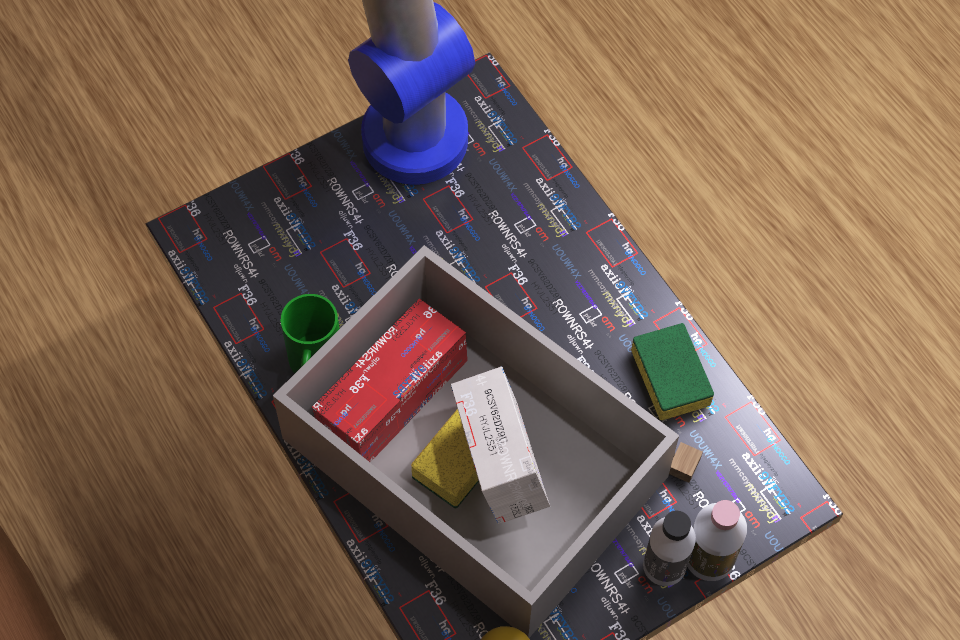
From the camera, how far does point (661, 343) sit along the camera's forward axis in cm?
206.0

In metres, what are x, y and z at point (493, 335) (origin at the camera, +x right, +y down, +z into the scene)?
(0.016, 0.019, 2.044)

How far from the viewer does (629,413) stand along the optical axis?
6.337ft

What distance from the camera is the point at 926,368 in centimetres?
300.0

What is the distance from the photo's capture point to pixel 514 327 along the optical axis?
198.2 centimetres

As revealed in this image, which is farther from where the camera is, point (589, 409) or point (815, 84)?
point (815, 84)

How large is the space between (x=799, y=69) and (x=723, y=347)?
2.081 ft

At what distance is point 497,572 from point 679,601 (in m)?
0.24

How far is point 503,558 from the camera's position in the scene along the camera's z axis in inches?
77.22

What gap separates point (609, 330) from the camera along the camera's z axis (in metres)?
2.10

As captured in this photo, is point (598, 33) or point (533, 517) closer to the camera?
point (533, 517)

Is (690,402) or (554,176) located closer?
(690,402)

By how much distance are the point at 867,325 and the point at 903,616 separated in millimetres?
538

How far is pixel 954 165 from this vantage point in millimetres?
3200

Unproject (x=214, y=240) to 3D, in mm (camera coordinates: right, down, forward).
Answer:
(-337, -101, 2161)

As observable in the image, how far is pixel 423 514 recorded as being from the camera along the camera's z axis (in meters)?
1.86

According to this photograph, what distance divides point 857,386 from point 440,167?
1.12 m
